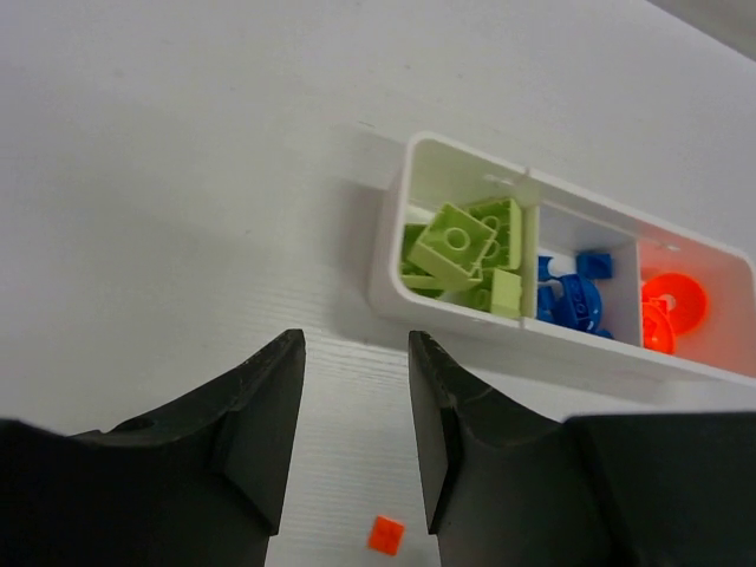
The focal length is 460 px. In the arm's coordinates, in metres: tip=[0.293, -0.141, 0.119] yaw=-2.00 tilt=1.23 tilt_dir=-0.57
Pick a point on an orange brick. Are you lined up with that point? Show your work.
Orange brick: at (386, 532)
Spot straight below the gripper: (295, 381)
Offset right in the image: about 0.054 m
Offset up in the image: about -0.079 m
Image right, in the arm's axes = (cos(yaw), sin(yaw)) = (cos(-2.00), sin(-2.00)) = (-0.416, -0.909)
Image up, in the arm's axes = (-sin(yaw), cos(yaw)) = (0.909, -0.416)
Move = offset right * image right + offset up * image up = 0.054 * (-0.416, -0.909) + (-0.079) * (0.909, -0.416) = (-0.094, -0.016) m
Target = tip + move = (0.293, -0.141) + (-0.094, -0.016) = (0.199, -0.157) m
Distance to move = sqrt((-0.094)^2 + (-0.016)^2) = 0.095 m
Lined up (within 0.02 m)? 0.095 >= 0.02, so no
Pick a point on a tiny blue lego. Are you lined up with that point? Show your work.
Tiny blue lego: at (594, 265)
Spot straight below the gripper: (295, 381)
Offset right in the image: about 0.210 m
Offset up in the image: about 0.089 m
Image right, in the arm's axes = (cos(yaw), sin(yaw)) = (cos(-2.00), sin(-2.00)) = (-0.416, -0.909)
Image up, in the arm's axes = (-sin(yaw), cos(yaw)) = (0.909, -0.416)
Move = offset right * image right + offset up * image up = 0.210 * (-0.416, -0.909) + 0.089 * (0.909, -0.416) = (-0.006, -0.228) m
Target = tip + move = (0.293, -0.141) + (-0.006, -0.228) = (0.287, -0.369) m
Distance to move = sqrt((-0.006)^2 + (-0.228)^2) = 0.228 m
Lined up (within 0.02 m)? 0.228 >= 0.02, so no
